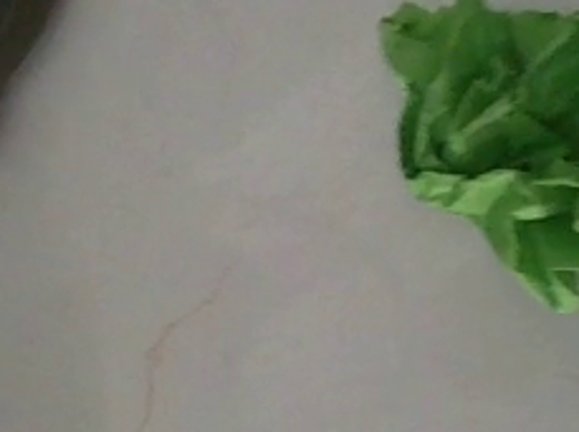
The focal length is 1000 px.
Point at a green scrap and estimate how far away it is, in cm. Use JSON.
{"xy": [560, 127], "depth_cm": 17.6}
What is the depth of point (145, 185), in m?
0.22
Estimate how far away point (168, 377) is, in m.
0.23
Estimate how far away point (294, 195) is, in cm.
21.0
